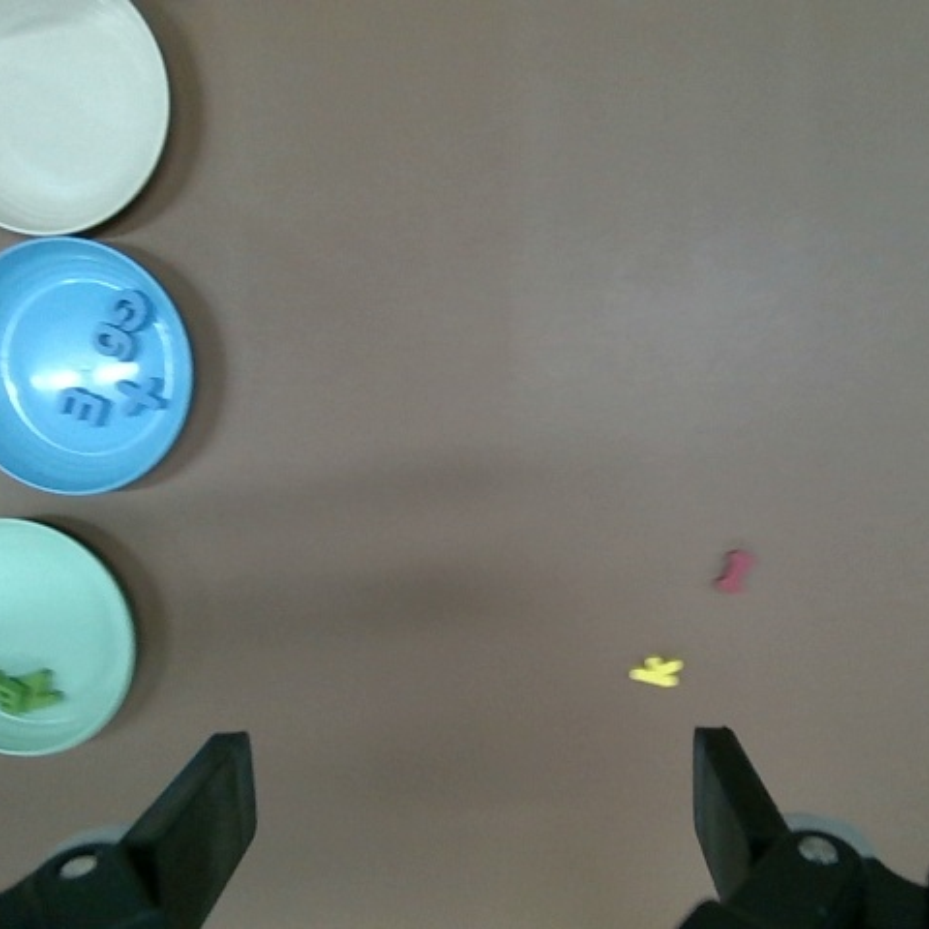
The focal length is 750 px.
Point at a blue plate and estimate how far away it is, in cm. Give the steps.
Position in the image: (66, 347)
Edges: (68, 239), (68, 492)
Apparent span = 492 - 239 = 253 px
Actual span ≈ 19.6 cm
Depth = focal length * actual span / apparent span = 750 * 19.6 / 253 = 58.1 cm
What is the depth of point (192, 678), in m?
0.624
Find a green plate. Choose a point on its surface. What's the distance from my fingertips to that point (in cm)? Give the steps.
Where the fingertips would meet: at (475, 740), depth ≈ 16.4 cm
Green plate: at (41, 600), depth ≈ 61.5 cm
Ahead = object depth - fingertip depth = 61.5 - 16.4 = 45.1 cm
Right of the fingertips ≈ -38.9 cm
Down from the fingertips ≈ 5.1 cm
Distance = sqrt(ahead^2 + right^2 + down^2) = sqrt(45.1^2 + (-38.9)^2 + 5.1^2) = 59.8 cm
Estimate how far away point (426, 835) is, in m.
0.626
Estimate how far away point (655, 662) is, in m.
0.591
